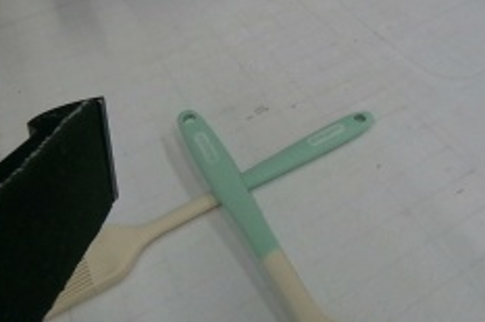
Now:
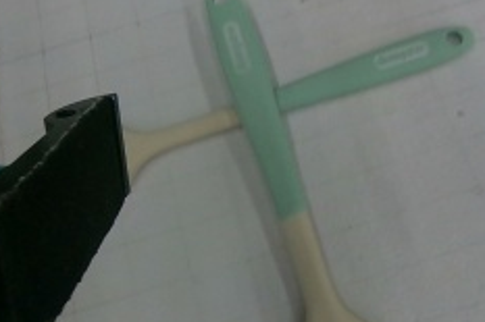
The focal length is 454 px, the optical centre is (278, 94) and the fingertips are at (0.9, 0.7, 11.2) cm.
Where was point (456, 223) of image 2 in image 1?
[398, 238]
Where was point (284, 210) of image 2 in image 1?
[262, 251]
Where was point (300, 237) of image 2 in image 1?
[280, 268]
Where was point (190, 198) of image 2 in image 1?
[184, 269]
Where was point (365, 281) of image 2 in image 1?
[340, 297]
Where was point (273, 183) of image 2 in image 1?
[251, 235]
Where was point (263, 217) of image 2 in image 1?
[247, 268]
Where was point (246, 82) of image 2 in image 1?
[218, 170]
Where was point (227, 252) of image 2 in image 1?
[222, 303]
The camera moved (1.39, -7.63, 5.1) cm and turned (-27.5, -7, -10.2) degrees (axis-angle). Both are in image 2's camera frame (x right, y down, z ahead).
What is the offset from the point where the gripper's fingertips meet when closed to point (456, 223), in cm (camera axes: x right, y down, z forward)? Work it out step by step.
Match in image 1: (398, 238)
Lens distortion: small
Corrected for the turn = (398, 238) rotated by (27.5, 7, 10.2) degrees = (445, 41)
Parallax in y = 41 - 223 = -182 px
Pixels from centre = 41 - 94 = -53 px
Depth = (focal length · move down - pixels from centre · move ahead) / parallax = (454 · (-7.63) - (-53) · 5.1) / (-182) = (-3464.02 - (-270.3)) / (-182) = -3193.72 / (-182) = 17.5 cm
Right of the camera = (x - centre x) · depth / focal length = (456 - 278) · 17.5 / 454 = 6.9 cm
Down from the camera = (y - centre y) · depth / focal length = (223 - 94) · 17.5 / 454 = 5.0 cm
From the fingertips = (right, down, depth) - fingertips = (6.9, 5.0, 17.5) - (0.9, 0.7, 11.2) = (6.0, 4.3, 6.3) cm
Would closing now pinch that exact spot? no
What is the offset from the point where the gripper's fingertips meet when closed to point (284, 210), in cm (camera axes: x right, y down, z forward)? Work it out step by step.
Match in image 1: (262, 251)
Lens distortion: small
Corrected for the turn = (262, 251) rotated by (27.5, 7, 10.2) degrees = (311, 28)
Parallax in y = 28 - 210 = -182 px
Pixels from centre = 28 - 94 = -66 px
Depth = (focal length · move down - pixels from centre · move ahead) / parallax = (454 · (-7.63) - (-66) · 5.1) / (-182) = (-3464.02 - (-336.6)) / (-182) = -3127.42 / (-182) = 17.2 cm
Right of the camera = (x - centre x) · depth / focal length = (284 - 278) · 17.2 / 454 = 0.2 cm
Down from the camera = (y - centre y) · depth / focal length = (210 - 94) · 17.2 / 454 = 4.4 cm
From the fingertips = (right, down, depth) - fingertips = (0.2, 4.4, 17.2) - (0.9, 0.7, 11.2) = (-0.7, 3.7, 6.0) cm
Would closing now pinch that exact spot? no
